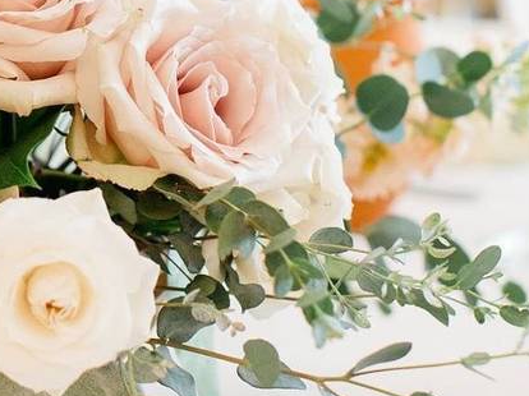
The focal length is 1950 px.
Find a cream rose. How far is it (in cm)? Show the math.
Position in the image: (215, 97)
Edges: (87, 54), (330, 136)
Size in pixels = sqrt((330 - 87)**2 + (136 - 54)**2) = 256 px
True size ~ 10.2 cm
Depth = focal length * true size / size in pixels = 1950 * 10.2 / 256 = 77.7 cm
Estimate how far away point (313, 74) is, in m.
0.791
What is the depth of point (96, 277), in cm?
70.1
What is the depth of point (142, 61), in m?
0.756
